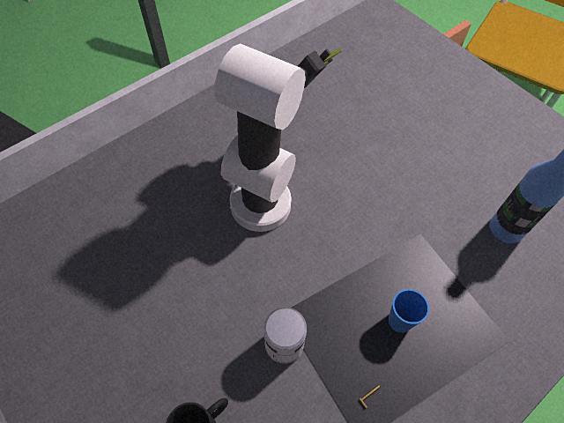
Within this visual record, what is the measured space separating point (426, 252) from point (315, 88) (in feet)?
1.724

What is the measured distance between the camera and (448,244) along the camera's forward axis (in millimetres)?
1030

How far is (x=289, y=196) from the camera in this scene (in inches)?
41.17

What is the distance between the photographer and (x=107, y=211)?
1.063m

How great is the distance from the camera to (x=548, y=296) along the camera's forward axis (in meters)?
0.972

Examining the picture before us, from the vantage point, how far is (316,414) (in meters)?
0.854

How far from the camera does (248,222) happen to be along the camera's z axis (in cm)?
101.5

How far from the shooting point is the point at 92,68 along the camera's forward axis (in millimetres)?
2566

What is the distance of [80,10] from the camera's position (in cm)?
280.9

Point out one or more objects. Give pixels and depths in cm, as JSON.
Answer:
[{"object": "cup", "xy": [408, 310], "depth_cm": 93.5}]

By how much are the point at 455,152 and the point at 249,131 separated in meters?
0.584

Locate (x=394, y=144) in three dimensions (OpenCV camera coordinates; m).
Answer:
(0.275, -0.165, 1.168)

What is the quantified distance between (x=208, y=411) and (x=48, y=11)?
110.39 inches

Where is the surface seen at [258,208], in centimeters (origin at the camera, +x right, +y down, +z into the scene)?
(-4.9, -0.6, 100.6)

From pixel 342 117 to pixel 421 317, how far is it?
555 mm

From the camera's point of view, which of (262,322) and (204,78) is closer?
(262,322)

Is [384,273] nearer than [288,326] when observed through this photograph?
No
